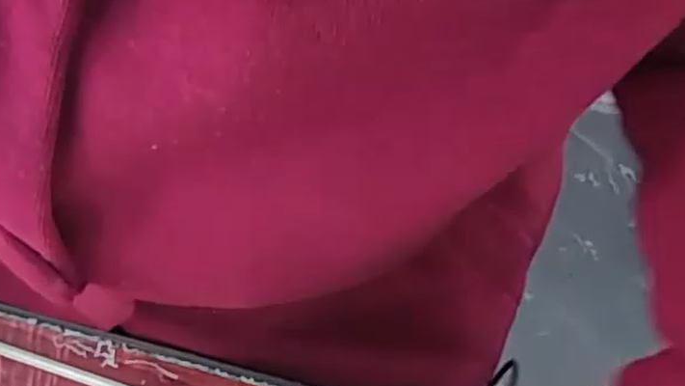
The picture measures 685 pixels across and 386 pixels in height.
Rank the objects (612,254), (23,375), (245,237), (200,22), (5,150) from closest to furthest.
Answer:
(200,22)
(5,150)
(245,237)
(23,375)
(612,254)

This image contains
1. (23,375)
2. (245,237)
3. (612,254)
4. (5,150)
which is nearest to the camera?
(5,150)

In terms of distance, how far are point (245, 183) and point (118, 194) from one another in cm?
3.7

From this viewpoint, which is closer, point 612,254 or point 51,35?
point 51,35

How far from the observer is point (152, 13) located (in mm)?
154

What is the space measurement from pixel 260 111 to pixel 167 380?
0.21 meters

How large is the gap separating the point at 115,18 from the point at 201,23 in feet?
0.09

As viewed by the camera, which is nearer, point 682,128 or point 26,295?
point 682,128

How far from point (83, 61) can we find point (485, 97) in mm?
96

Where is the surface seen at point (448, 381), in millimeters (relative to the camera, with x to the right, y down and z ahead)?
(60, 108, 404)

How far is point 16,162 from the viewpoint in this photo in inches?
6.81

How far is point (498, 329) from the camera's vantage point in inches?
16.90

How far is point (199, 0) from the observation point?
14.7 centimetres

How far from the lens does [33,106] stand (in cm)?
16.7

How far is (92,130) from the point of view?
0.17 metres

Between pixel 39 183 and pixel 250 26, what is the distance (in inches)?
2.97

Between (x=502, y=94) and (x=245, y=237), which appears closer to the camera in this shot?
(x=502, y=94)

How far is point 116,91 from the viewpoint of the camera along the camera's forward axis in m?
0.16

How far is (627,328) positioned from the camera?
1014 mm

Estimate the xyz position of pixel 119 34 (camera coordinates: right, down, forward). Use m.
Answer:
(-0.053, -0.038, 0.160)

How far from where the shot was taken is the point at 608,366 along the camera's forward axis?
1.01 m

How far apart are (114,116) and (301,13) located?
5.7 cm

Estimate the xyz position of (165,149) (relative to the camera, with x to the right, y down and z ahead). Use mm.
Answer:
(-44, -11, 167)
